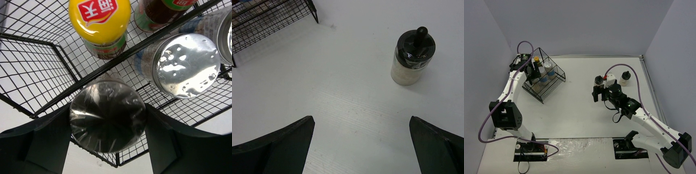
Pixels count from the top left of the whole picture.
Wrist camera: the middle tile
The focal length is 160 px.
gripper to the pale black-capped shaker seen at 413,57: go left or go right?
right
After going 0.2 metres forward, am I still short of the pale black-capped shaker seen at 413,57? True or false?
False.
